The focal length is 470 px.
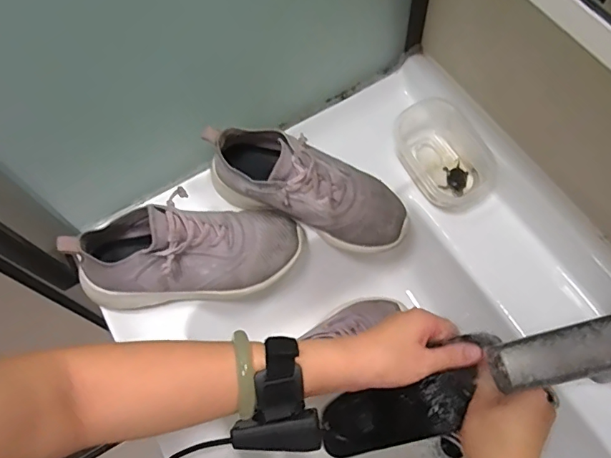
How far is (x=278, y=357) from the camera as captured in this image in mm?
347

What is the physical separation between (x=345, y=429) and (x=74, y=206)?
39.8cm

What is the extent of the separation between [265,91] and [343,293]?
282 millimetres

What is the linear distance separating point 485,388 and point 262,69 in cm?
39.8

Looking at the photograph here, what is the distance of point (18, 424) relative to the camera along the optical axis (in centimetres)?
26.5

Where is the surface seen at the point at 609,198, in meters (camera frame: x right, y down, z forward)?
(0.341, -0.034, 0.522)

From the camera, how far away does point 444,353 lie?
37.9 centimetres

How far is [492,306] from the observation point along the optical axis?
0.54 m

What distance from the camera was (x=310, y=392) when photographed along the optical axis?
358mm

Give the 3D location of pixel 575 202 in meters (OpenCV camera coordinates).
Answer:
(0.315, -0.031, 0.545)

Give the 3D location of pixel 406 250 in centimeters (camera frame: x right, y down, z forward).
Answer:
(13.2, 2.9, 61.7)

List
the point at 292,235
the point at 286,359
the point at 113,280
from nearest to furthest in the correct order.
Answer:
the point at 286,359
the point at 113,280
the point at 292,235

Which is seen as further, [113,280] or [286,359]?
[113,280]

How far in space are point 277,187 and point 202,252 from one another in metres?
0.10

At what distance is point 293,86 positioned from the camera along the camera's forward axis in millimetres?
577

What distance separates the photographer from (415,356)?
0.37 metres

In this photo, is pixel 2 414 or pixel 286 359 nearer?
pixel 2 414

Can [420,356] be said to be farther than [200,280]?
No

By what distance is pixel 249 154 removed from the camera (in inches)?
21.91

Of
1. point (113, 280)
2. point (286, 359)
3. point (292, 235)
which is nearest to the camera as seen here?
point (286, 359)

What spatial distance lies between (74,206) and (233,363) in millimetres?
334

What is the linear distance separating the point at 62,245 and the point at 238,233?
163 mm

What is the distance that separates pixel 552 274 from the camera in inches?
20.68
